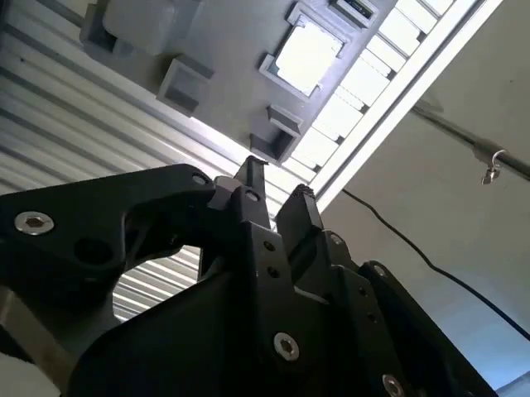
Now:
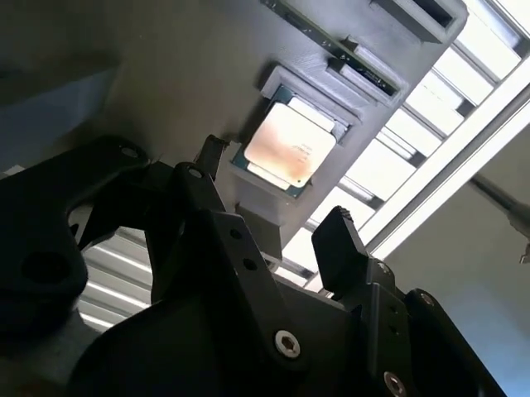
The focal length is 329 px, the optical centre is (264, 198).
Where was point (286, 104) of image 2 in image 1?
[304, 28]
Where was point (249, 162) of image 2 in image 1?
[279, 69]
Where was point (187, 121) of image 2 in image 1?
[239, 43]
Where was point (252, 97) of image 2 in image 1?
[281, 26]
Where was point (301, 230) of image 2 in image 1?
[311, 129]
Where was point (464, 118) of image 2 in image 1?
[420, 43]
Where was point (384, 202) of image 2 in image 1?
[369, 107]
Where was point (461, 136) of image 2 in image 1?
[418, 58]
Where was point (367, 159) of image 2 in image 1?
[356, 73]
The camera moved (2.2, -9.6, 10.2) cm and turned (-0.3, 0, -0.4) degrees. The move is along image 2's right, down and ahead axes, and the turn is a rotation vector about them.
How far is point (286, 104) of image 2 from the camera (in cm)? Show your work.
Match in image 1: (304, 28)
Lens distortion: small
With the camera's turn undone = (304, 28) rotated by (0.3, 0, 0.4) degrees = (305, 26)
Shift in y = 26 - 104 = -78 px
Pixels from centre = 26 - 198 = -172 px
Depth = (focal length * move down - pixels from centre * move ahead) / shift = (329 * (-9.6) - (-172) * 10.2) / (-78) = (-3158.4 - (-1754.4)) / (-78) = -1404 / (-78) = 18.0 cm
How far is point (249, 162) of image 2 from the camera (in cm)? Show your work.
Match in image 1: (279, 69)
Lens distortion: small
With the camera's turn undone = (279, 69) rotated by (0.3, 0, 0.4) degrees = (280, 67)
Shift in y = 67 - 162 = -95 px
Pixels from centre = 67 - 198 = -131 px
Depth = (focal length * move down - pixels from centre * move ahead) / shift = (329 * (-9.6) - (-131) * 10.2) / (-95) = (-3158.4 - (-1336.2)) / (-95) = -1822.2 / (-95) = 19.2 cm
